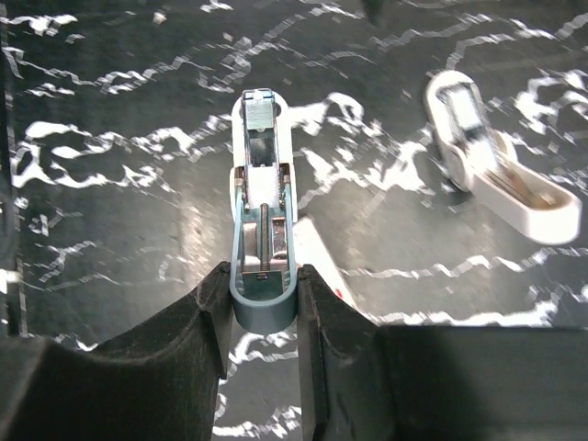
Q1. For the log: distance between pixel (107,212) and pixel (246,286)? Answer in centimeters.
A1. 15.4

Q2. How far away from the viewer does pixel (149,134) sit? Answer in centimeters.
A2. 24.0

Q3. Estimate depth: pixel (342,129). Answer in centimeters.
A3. 23.9

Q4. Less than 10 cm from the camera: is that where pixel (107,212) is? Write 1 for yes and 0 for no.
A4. 0

